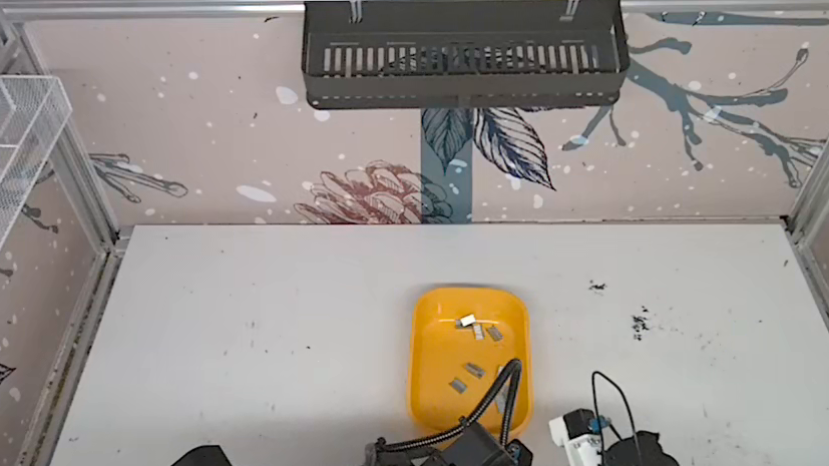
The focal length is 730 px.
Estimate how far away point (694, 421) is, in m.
0.997
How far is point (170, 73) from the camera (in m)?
1.061
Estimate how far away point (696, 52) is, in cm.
103.7
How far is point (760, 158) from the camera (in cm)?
117.7
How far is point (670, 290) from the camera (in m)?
1.154
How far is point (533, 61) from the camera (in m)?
1.069
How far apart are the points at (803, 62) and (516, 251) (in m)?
0.499
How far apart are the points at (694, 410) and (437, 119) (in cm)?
56.9
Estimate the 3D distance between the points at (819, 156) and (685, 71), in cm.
29.8
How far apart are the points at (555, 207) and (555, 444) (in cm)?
53.2
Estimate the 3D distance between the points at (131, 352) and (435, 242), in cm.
52.4
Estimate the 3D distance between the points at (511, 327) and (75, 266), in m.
0.723
